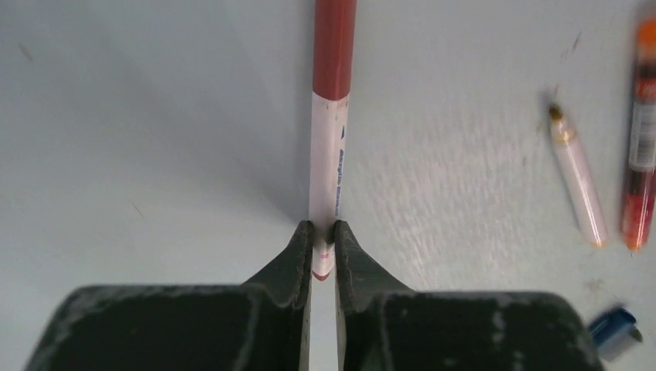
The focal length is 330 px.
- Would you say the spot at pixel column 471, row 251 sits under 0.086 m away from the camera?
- No.
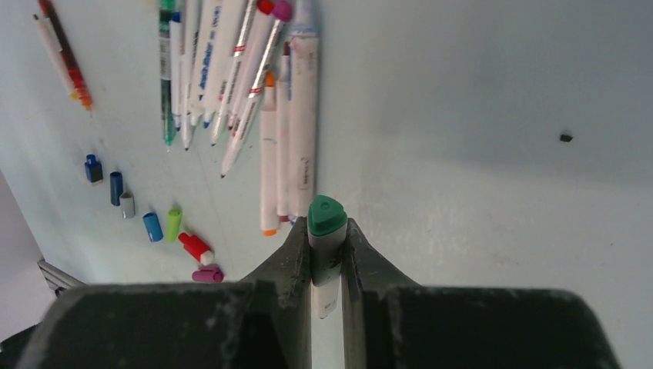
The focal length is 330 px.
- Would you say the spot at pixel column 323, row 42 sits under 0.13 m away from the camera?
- No.
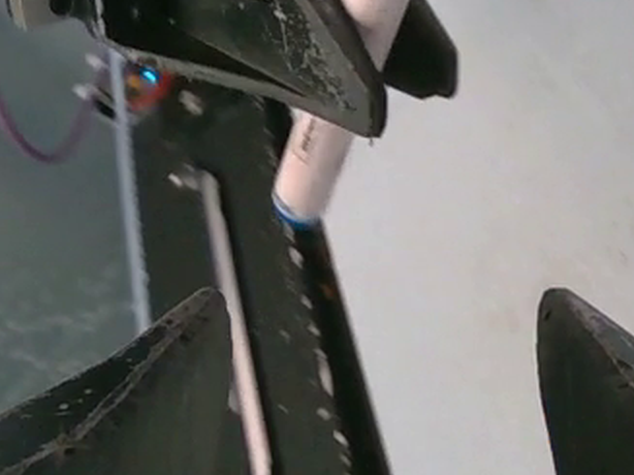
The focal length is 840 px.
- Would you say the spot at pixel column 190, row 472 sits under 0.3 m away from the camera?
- Yes.
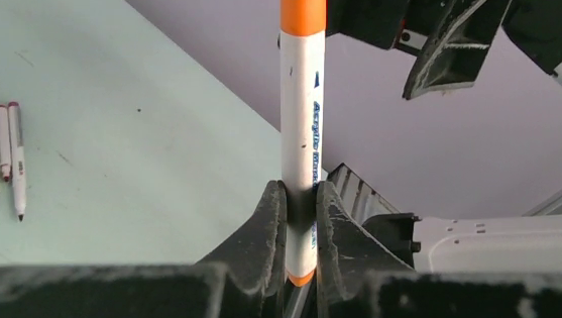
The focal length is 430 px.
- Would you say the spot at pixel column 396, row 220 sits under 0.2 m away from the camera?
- No.
